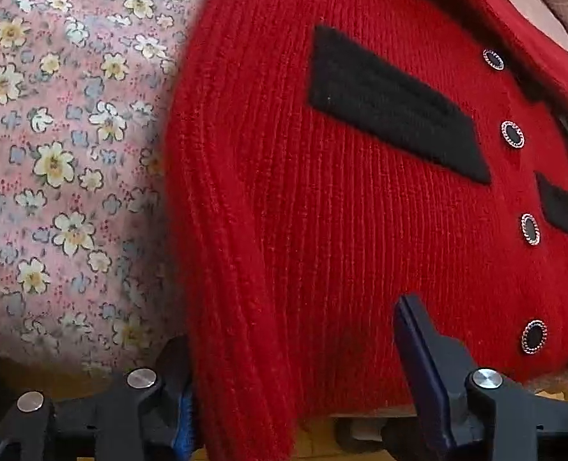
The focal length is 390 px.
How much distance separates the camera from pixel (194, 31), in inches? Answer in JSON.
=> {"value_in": 5.0}
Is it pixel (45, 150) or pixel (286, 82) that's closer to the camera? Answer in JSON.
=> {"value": "pixel (45, 150)"}
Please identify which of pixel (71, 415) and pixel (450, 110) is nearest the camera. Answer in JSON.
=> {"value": "pixel (71, 415)"}
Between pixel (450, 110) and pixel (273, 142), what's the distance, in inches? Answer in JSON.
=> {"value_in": 4.6}
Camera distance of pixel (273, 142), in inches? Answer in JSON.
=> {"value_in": 5.0}
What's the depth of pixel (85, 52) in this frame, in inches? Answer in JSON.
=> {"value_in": 4.1}
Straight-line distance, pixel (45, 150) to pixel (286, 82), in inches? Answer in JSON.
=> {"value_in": 3.4}
